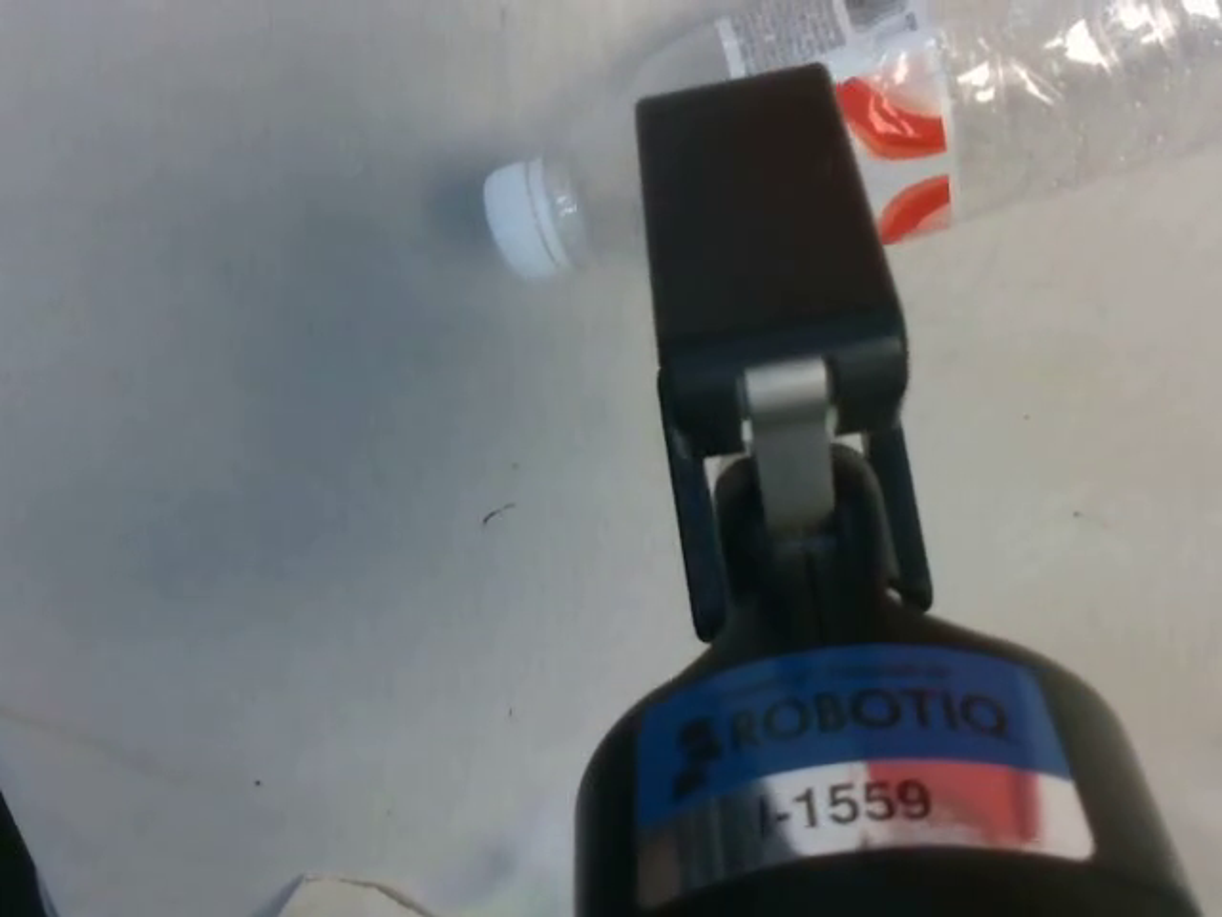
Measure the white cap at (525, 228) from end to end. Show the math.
Real span ≈ 3.1 cm
Endpoints: (507, 165), (539, 277)
Apparent span = √((539 - 507)² + (277 - 165)²) = 116 px
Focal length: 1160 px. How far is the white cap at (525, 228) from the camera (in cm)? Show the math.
Distance from the camera = focal length · real span / apparent span = 1160 · 3.1 / 116 = 31.0 cm
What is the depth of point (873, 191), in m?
0.29
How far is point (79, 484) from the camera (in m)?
0.43
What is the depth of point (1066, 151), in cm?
28.9
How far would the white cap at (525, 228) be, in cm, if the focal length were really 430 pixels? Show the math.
Distance from the camera = focal length · real span / apparent span = 430 · 3.1 / 116 = 11.5 cm
